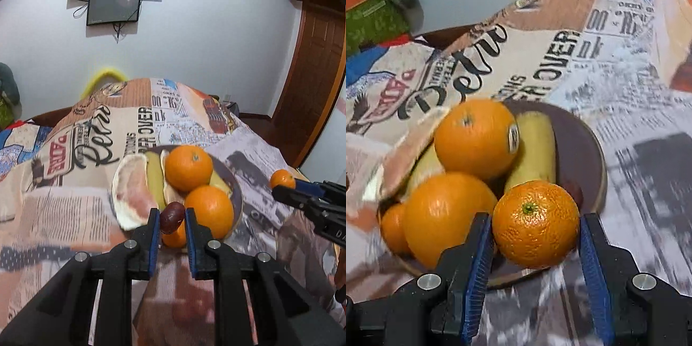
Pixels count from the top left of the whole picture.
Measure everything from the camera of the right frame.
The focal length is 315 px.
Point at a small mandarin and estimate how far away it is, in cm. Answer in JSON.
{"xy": [534, 223], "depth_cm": 10.9}
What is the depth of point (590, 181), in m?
0.227
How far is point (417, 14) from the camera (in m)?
1.625
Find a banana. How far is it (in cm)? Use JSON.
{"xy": [534, 150], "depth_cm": 23.7}
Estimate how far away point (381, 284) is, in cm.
20.4
